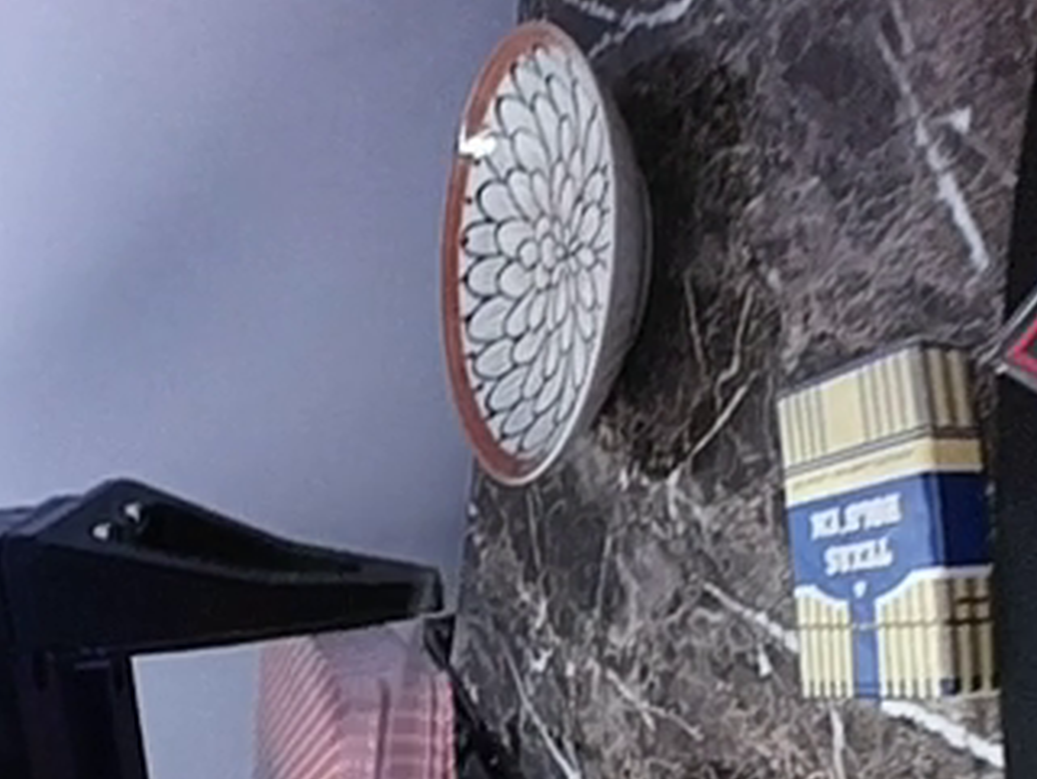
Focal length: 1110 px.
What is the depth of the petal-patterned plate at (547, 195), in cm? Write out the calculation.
Real span ≈ 19.2 cm
Edge pixels: (544, 24), (544, 470)
Apparent span = 470 - 24 = 446 px
Depth = focal length · real span / apparent span = 1110 · 19.2 / 446 = 47.8 cm
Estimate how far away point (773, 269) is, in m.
0.345
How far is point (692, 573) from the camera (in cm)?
40.6
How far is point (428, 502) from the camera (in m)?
0.703
